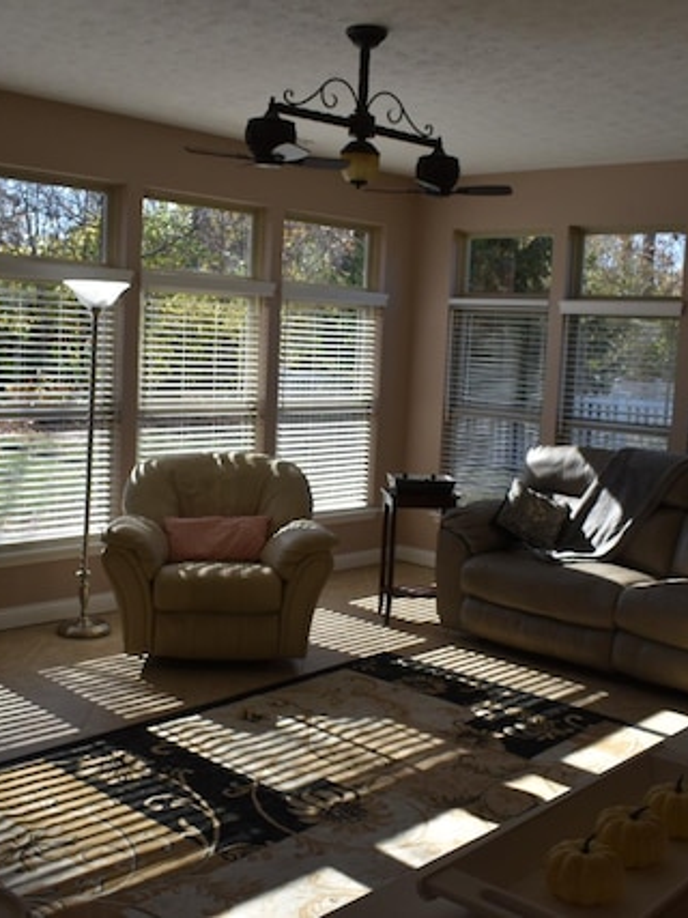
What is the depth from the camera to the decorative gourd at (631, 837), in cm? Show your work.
Edges: (595, 836), (666, 836)
True size parallel to the image plane ~ 10.3 cm
Size in the image = 666 - 595 = 71 px
Focal length ~ 1120 px
Depth = focal length * true size / size in the image = 1120 * 10.3 / 71 = 162.5 cm
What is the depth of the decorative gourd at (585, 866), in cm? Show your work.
Edges: (545, 873), (624, 873)
True size parallel to the image plane ~ 10.8 cm
Size in the image = 624 - 545 = 79 px
Depth = focal length * true size / size in the image = 1120 * 10.8 / 79 = 153.1 cm
